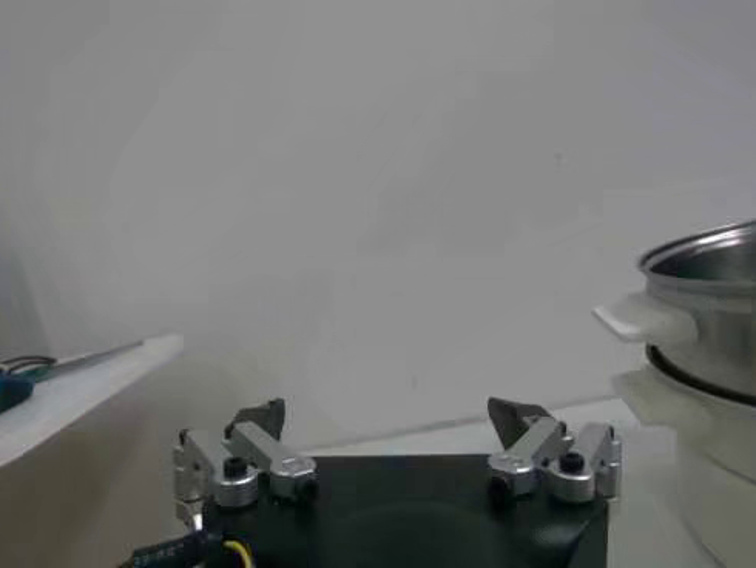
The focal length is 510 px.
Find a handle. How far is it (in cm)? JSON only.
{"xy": [642, 320], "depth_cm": 33.9}
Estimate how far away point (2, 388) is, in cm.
42.8
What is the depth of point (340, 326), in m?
0.702
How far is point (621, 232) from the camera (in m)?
0.641
